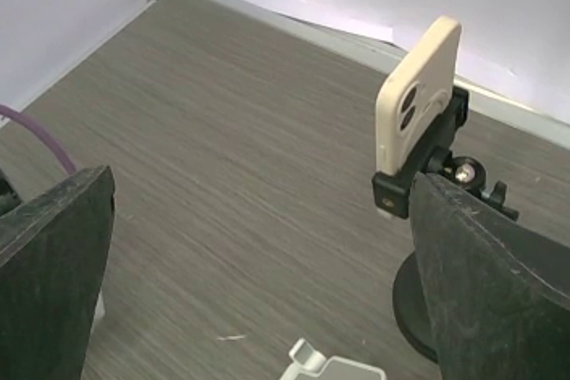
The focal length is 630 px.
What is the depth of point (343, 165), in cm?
63.6
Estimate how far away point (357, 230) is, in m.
0.58
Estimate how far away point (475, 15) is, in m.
0.64
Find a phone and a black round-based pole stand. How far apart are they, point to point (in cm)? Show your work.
Phone: at (417, 91), depth ≈ 35.0 cm
Black round-based pole stand: at (409, 301), depth ≈ 51.3 cm
Offset across the image ≈ 16.9 cm
Depth offset = 51.3 - 35.0 = 16.3 cm
Total distance = sqrt(offset across the image^2 + depth offset^2) = sqrt(16.9^2 + 16.3^2) = 23.5 cm
